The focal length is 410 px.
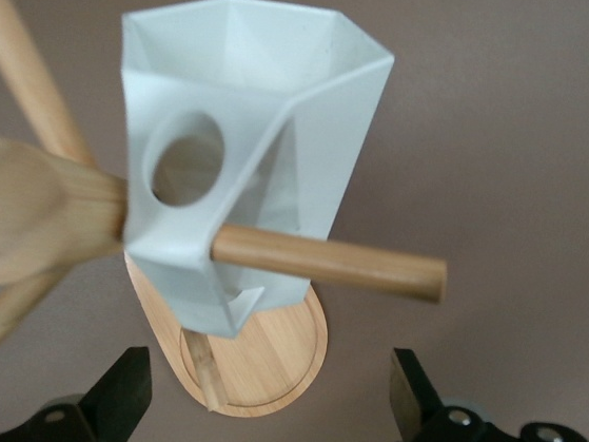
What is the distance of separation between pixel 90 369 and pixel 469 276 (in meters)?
0.355

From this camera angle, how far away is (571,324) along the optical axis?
1.353 feet

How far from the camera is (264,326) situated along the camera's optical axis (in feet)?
1.177

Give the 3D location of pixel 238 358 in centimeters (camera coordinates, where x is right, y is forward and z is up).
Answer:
(-4.9, 35.6, -11.9)

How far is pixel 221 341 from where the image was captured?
13.91 inches

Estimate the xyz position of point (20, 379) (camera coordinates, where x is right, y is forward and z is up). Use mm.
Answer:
(-227, 338, -131)

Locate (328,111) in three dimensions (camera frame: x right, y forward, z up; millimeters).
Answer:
(9, 114, 31)

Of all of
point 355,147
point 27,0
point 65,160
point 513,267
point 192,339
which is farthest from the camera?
point 513,267

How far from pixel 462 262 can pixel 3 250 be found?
1.279ft

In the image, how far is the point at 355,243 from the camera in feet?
1.242

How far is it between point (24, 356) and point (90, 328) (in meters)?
0.056

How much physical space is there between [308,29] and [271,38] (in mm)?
14

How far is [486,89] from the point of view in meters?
0.396

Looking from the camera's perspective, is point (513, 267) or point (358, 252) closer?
point (358, 252)

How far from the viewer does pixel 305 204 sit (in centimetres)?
13.1

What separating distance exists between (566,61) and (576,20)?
0.044m

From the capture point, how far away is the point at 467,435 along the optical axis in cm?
9.8

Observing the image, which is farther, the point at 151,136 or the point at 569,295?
the point at 569,295

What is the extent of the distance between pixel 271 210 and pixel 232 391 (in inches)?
11.18

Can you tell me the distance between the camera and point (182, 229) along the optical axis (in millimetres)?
96

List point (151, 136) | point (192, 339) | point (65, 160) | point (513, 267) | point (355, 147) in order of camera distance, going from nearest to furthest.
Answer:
1. point (65, 160)
2. point (151, 136)
3. point (355, 147)
4. point (192, 339)
5. point (513, 267)

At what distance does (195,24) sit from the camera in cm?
13.9

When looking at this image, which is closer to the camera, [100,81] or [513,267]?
[100,81]
